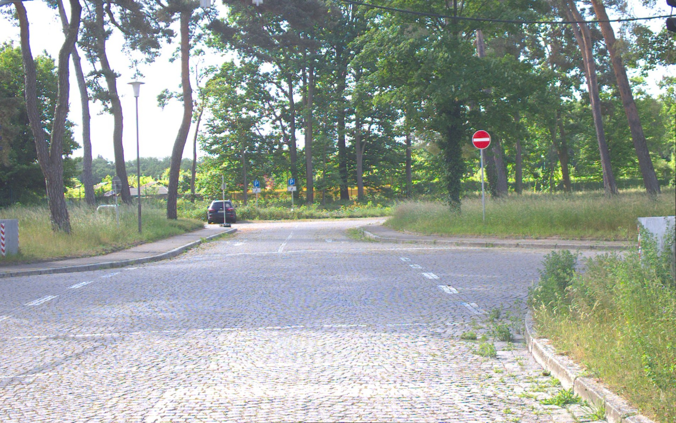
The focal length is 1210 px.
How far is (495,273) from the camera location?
21594 millimetres

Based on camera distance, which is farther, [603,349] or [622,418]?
[603,349]

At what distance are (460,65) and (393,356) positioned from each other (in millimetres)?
29581

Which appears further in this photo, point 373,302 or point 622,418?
point 373,302

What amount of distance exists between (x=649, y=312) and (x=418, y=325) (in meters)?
4.42

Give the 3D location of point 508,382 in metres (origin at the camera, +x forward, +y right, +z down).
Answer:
(9.87, 1.41, 1.42)

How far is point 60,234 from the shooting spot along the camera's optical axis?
117ft

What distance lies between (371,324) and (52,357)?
148 inches

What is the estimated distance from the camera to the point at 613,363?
9123 mm

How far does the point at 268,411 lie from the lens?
8541 mm

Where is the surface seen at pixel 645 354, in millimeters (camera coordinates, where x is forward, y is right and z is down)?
(8973, 2308, 1090)

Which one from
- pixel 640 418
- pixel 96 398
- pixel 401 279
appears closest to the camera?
pixel 640 418

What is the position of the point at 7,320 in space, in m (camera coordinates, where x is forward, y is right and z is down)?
(15.56, -4.23, 1.46)

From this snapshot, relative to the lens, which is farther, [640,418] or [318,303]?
[318,303]

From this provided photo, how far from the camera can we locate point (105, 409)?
28.5 ft

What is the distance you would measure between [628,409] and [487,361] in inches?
118

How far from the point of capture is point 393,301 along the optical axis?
16635 mm

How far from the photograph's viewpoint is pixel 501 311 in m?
15.1

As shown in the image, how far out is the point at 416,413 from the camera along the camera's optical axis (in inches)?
331

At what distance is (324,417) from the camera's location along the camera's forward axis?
8286 mm

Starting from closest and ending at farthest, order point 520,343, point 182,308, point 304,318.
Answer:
1. point 520,343
2. point 304,318
3. point 182,308

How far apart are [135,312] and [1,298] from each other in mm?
4059

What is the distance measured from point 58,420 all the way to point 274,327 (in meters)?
5.57
